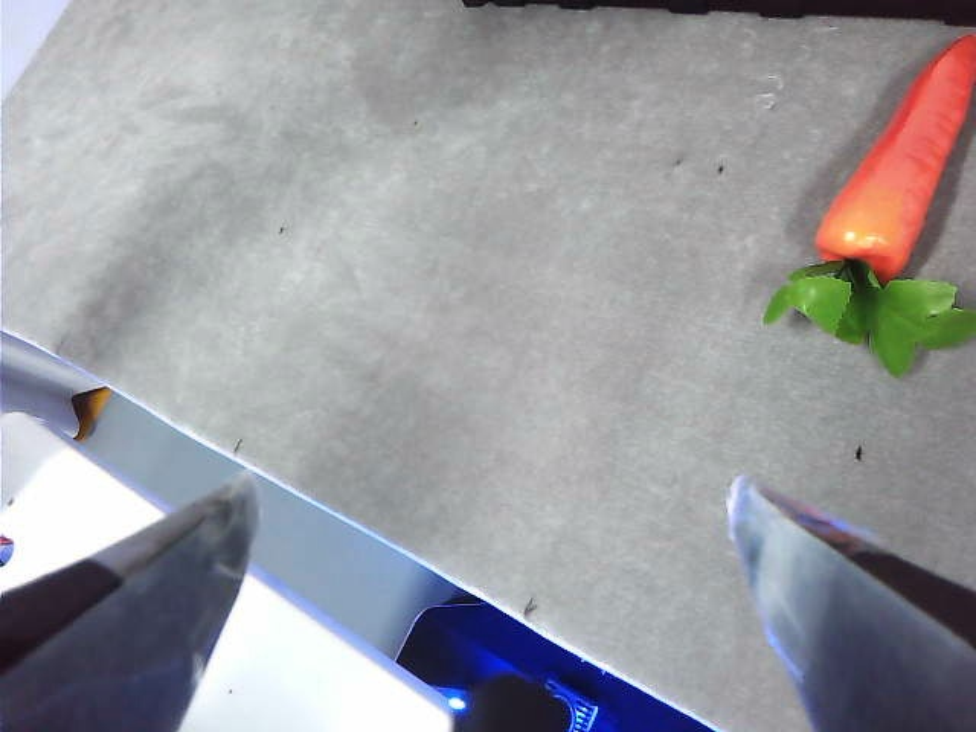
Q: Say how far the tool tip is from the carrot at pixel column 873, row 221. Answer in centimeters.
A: 23.8
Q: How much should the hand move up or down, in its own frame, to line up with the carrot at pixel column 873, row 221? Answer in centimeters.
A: up: 2.3
